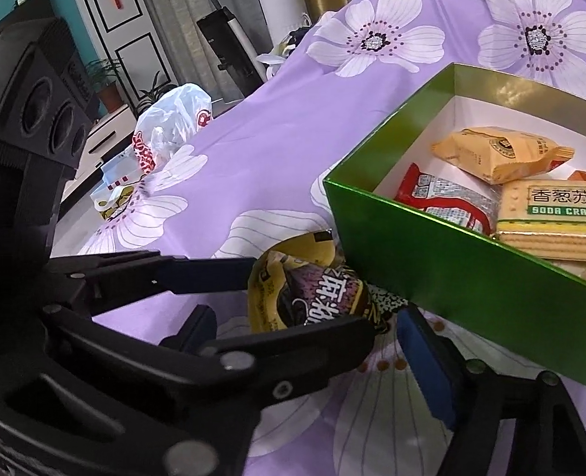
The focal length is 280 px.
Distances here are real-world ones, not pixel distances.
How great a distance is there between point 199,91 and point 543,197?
70.9cm

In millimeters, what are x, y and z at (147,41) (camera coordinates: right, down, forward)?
(-1151, -1501, 1576)

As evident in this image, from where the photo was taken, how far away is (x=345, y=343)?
80 mm

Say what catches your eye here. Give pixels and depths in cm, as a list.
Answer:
- white plastic bag (170, 123): 61.6 cm
- green box (470, 275): 9.2 cm

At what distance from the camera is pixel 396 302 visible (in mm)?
147

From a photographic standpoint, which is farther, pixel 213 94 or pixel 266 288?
pixel 213 94

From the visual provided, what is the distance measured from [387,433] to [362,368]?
0.04 m

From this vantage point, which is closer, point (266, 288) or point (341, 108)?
point (266, 288)

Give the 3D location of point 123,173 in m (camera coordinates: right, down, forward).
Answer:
(-0.497, -0.186, 0.706)

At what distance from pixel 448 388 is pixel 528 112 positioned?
0.789 ft

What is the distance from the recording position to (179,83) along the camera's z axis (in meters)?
1.95

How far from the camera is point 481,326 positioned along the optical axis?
0.359 feet

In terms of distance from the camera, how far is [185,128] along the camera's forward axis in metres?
0.64

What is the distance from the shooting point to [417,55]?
367 mm

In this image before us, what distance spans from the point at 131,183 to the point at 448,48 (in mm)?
797

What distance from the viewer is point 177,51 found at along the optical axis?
1656 mm

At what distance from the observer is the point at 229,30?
0.94m

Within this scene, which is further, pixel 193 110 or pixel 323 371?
pixel 193 110
